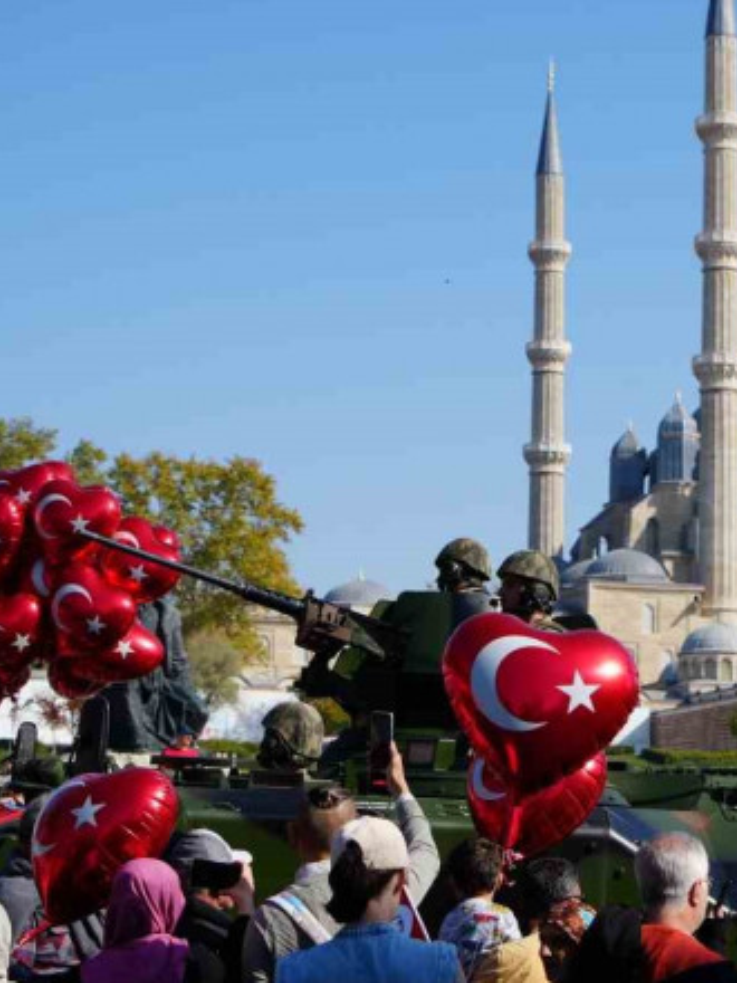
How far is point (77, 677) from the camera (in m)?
11.078
